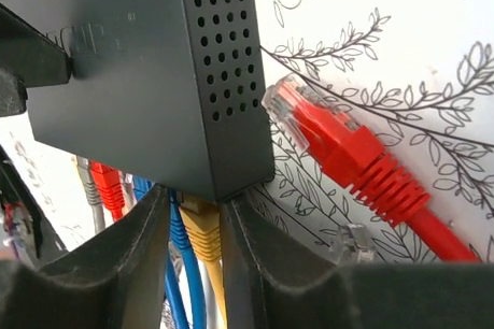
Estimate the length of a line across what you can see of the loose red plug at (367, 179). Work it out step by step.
Real size ≈ 1.3 cm
Edges: (354, 194), (393, 154)
Size in pixels = √((393 - 354)² + (194 - 154)²) = 56 px
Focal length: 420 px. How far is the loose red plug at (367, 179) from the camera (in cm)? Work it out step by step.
Distance = focal length · real size / size in pixels = 420 · 1.3 / 56 = 9.8 cm
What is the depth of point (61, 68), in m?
0.17
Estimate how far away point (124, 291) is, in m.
0.06
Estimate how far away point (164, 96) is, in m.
0.12
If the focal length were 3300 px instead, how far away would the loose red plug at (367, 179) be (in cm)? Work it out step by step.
Distance = focal length · real size / size in pixels = 3300 · 1.3 / 56 = 76.6 cm
